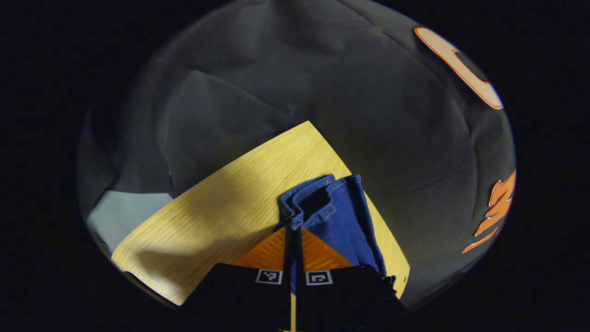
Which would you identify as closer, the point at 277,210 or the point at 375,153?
the point at 277,210

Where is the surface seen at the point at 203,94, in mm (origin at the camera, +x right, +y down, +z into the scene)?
(-270, -253, 327)

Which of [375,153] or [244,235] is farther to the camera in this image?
[375,153]

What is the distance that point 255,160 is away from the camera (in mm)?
197

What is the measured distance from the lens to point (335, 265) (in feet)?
0.251

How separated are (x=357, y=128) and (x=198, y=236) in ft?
1.191

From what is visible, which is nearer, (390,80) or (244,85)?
(390,80)

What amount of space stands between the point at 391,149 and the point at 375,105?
124 millimetres

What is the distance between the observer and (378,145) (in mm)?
309

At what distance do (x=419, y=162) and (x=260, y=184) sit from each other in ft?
1.187

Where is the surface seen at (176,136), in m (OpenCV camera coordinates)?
(-0.364, -0.114, 0.337)

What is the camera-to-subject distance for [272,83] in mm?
294

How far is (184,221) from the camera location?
102mm

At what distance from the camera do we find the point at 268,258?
0.287 ft

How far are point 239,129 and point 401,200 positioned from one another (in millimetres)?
548

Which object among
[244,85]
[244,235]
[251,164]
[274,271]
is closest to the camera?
[274,271]

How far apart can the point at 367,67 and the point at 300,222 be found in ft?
1.114

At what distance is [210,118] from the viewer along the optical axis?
0.372 metres

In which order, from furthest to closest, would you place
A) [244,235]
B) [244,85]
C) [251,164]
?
1. [244,85]
2. [251,164]
3. [244,235]

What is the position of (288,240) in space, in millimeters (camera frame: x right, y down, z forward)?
(-5, 72, 117)

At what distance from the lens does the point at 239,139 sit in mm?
421

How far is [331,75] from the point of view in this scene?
246 millimetres

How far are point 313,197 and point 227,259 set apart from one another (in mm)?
152
